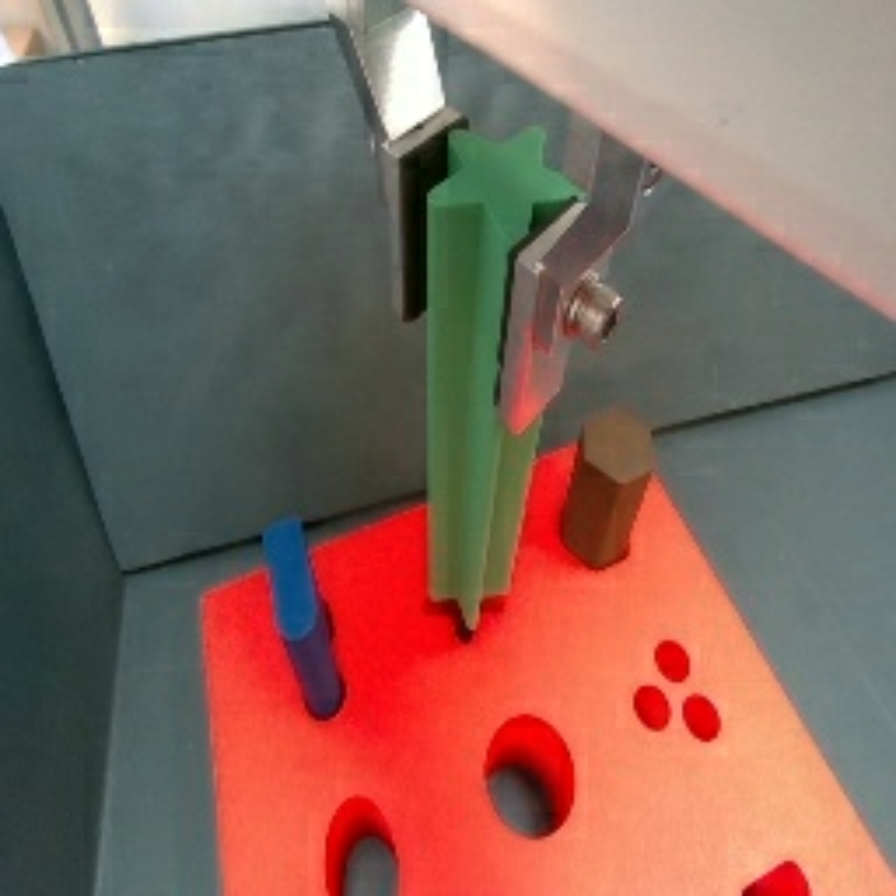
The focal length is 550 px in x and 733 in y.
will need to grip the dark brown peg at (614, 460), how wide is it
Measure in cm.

roughly 2.9 centimeters

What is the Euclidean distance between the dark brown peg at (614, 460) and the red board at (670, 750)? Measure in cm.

roughly 9.1 centimeters

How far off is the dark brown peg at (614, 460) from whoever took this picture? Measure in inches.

roughly 9.0 inches

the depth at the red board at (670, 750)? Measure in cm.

roughly 22.0 centimeters

